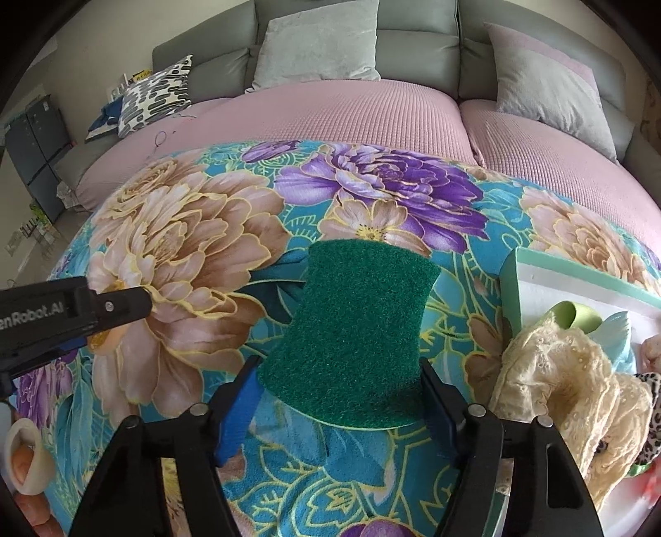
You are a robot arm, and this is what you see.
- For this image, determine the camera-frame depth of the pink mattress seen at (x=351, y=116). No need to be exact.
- 13 in, roughly.
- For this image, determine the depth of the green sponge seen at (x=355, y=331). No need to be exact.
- 4 in, roughly.
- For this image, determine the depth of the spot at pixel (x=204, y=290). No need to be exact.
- 7 in, roughly.
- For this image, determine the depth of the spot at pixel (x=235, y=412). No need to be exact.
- 3 in, roughly.
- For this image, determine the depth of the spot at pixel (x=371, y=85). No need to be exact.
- 18 in, roughly.
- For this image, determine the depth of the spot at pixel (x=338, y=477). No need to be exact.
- 4 in, roughly.
